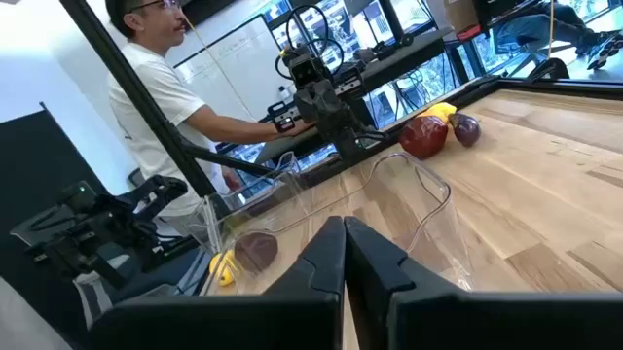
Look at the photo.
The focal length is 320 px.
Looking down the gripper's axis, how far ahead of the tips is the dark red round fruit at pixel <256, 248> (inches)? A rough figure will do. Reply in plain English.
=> In the pointing direction, the distance still to close between the jaws and the dark red round fruit at pixel <256, 248> is 14 in.
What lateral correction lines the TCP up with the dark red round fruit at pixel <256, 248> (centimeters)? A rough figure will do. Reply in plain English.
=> Measured left/right from the fingertips, the dark red round fruit at pixel <256, 248> sits 11 cm left.
